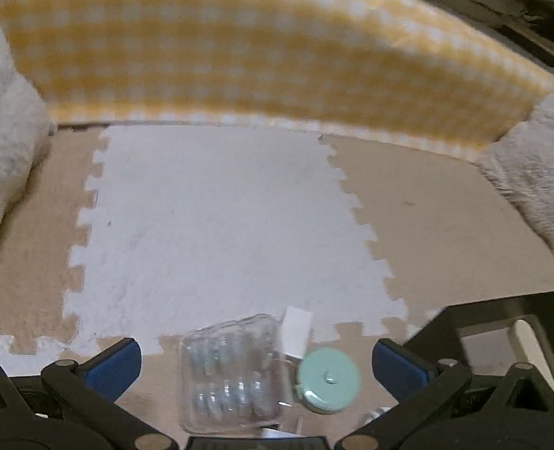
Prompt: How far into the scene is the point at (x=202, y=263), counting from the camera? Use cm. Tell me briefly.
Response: The point at (x=202, y=263) sits 29.5 centimeters from the camera.

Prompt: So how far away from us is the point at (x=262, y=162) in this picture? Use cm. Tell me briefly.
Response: The distance between the lens and the point at (x=262, y=162) is 41.0 centimeters.

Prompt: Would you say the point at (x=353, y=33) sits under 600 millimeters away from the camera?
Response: Yes

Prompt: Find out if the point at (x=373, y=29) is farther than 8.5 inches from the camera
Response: Yes

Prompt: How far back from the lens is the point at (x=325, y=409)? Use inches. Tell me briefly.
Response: Relative to the camera, the point at (x=325, y=409) sits at a depth of 8.7 inches.

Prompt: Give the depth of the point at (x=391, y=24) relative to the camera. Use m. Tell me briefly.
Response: Seen from the camera, the point at (x=391, y=24) lies at a depth of 0.351 meters.

